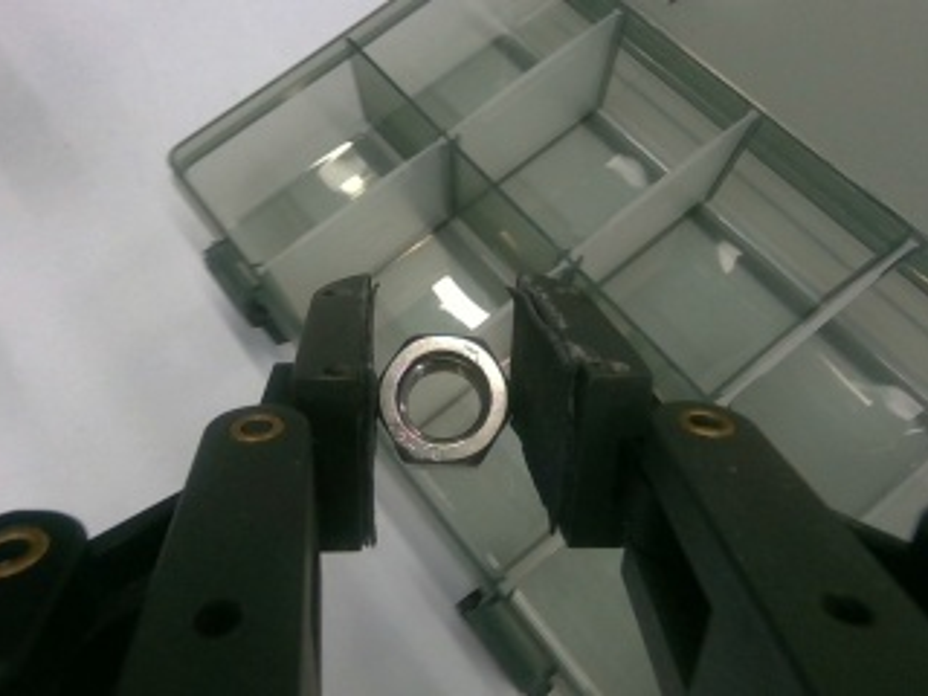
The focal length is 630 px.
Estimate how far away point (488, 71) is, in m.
0.226
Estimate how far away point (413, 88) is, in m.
0.224
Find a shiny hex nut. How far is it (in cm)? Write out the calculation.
Pixel: (433, 355)
Endpoints: (443, 337), (443, 462)
Size in the image = 462 - 337 = 125 px
Actual size ≈ 1.7 cm
Depth = focal length * actual size / size in the image = 630 * 1.7 / 125 = 8.6 cm
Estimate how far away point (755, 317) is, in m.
0.187
